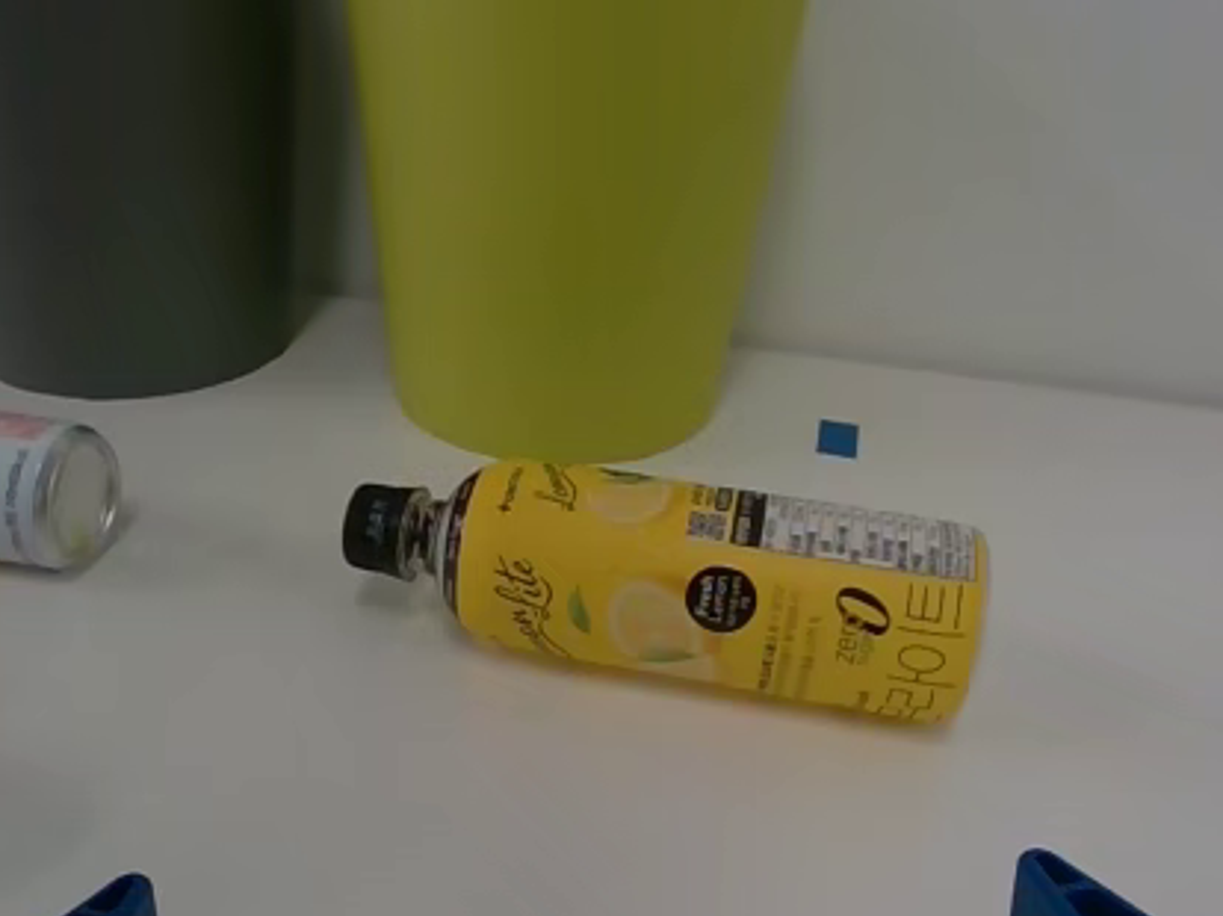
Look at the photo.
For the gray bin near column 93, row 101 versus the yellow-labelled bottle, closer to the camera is the yellow-labelled bottle.
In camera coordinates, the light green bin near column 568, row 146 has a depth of seventeen inches.
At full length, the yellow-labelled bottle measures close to eight inches.
